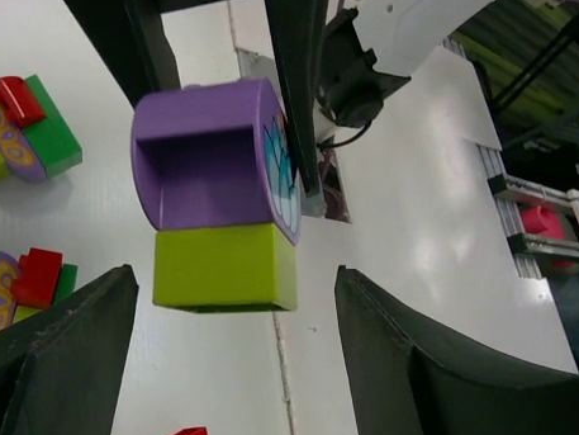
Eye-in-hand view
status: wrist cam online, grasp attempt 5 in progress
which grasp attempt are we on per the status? We're on grasp attempt 5.
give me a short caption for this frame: Robot grippers around stacked toy blocks
Distance, the lime-green brick located at (x=223, y=268) to pixel (x=299, y=316), in centimetres? ~37.1 centimetres
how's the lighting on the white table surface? Bright, with some glare
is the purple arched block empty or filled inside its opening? The opening in the purple block is empty.
